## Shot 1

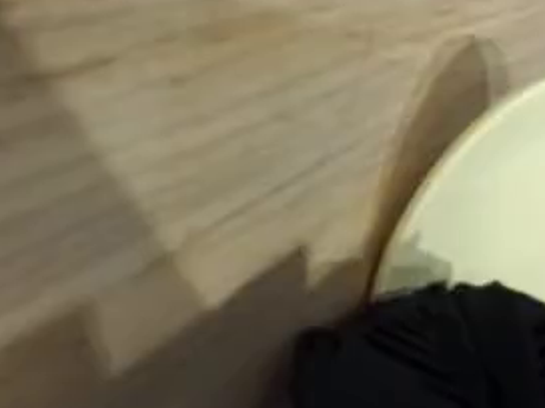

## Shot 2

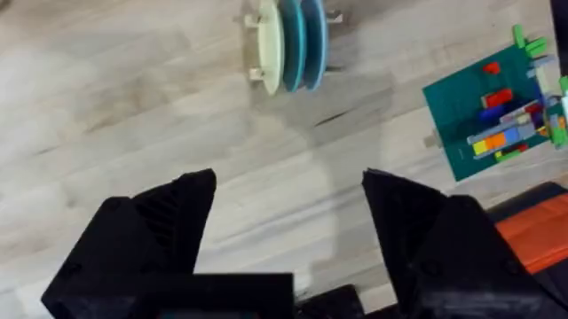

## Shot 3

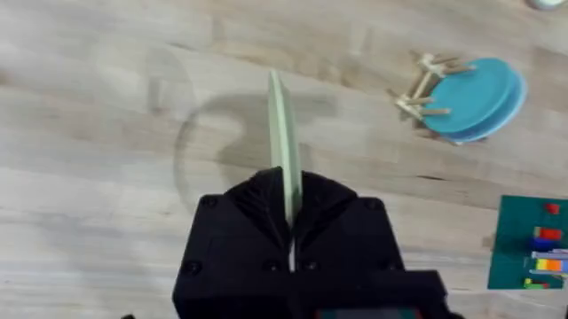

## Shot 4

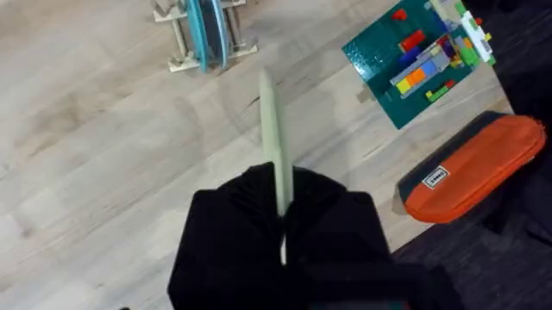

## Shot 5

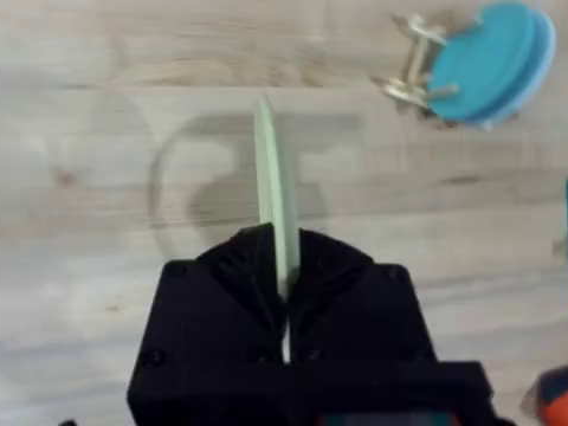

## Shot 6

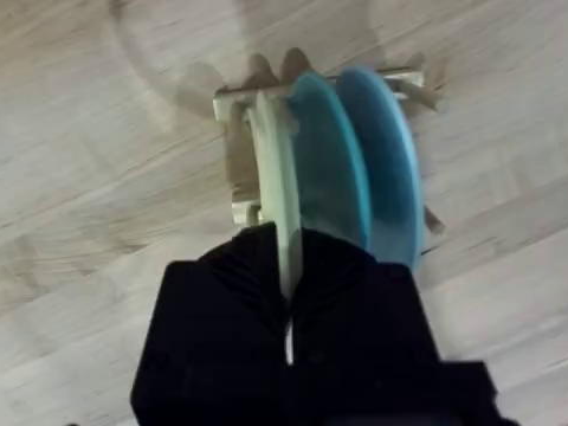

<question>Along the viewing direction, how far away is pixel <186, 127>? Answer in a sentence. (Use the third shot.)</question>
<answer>The distance between the camera and pixel <186, 127> comes out to 0.413m.</answer>
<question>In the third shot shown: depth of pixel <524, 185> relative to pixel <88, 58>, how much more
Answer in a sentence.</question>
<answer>Pixel <524, 185> is farther from the camera than pixel <88, 58> by 0.160m.</answer>
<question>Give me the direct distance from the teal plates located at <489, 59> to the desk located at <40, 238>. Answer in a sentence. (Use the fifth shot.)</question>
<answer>A string stretched from the teal plates located at <489, 59> to the desk located at <40, 238> would measure 0.438m.</answer>
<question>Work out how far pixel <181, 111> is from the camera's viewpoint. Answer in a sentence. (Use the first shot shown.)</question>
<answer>From where the picture was taken, pixel <181, 111> is about 0.109m away.</answer>
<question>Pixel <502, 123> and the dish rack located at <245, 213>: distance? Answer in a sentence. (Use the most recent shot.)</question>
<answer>The segment joining pixel <502, 123> and the dish rack located at <245, 213> has a length of 0.181m.</answer>
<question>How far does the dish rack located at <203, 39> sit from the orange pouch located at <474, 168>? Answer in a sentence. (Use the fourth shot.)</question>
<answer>Measured in 3D, the distance from the orange pouch located at <474, 168> to the dish rack located at <203, 39> is 0.409m.</answer>
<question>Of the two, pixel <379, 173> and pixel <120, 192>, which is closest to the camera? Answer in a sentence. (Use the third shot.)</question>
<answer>Comparing how far pixel <379, 173> and pixel <120, 192> are from the camera, the nearer is pixel <120, 192>.</answer>
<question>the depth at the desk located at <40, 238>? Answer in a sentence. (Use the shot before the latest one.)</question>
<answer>The desk located at <40, 238> sits 0.400m from the camera.</answer>
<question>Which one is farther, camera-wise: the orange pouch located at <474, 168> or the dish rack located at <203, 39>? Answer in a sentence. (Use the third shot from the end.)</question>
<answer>From the camera's viewpoint, the farther of the orange pouch located at <474, 168> and the dish rack located at <203, 39> is the orange pouch.</answer>
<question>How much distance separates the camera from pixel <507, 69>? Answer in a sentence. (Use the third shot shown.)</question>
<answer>Pixel <507, 69> has a depth from the camera of 0.392m.</answer>
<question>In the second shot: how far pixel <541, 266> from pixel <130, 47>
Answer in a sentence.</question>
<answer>In the real scene, pixel <541, 266> and pixel <130, 47> are separated by 0.627m, point to point.</answer>
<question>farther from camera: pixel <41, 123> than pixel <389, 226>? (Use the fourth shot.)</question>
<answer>nope</answer>
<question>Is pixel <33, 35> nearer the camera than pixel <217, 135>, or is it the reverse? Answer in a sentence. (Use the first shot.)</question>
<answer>Weighing pixel <33, 35> against pixel <217, 135> for camera distance, the nearer is pixel <33, 35>.</answer>
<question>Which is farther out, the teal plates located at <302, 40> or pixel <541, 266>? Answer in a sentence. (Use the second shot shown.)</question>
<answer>Between the teal plates located at <302, 40> and pixel <541, 266>, the one lying at greater depth is pixel <541, 266>.</answer>
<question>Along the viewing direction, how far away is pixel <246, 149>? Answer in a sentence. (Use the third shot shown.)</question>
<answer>The camera is separated from pixel <246, 149> by 0.432m.</answer>
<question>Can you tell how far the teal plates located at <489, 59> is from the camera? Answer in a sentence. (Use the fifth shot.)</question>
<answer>The teal plates located at <489, 59> sit 0.383m from the camera.</answer>
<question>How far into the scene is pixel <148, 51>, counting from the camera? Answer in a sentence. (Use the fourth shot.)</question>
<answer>The distance between the camera and pixel <148, 51> comes out to 0.446m.</answer>
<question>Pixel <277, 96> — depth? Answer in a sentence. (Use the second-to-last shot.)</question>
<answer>Pixel <277, 96> has a depth from the camera of 0.431m.</answer>
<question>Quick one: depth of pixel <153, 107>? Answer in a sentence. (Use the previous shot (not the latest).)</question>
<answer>The distance between the lens and pixel <153, 107> is 0.409m.</answer>
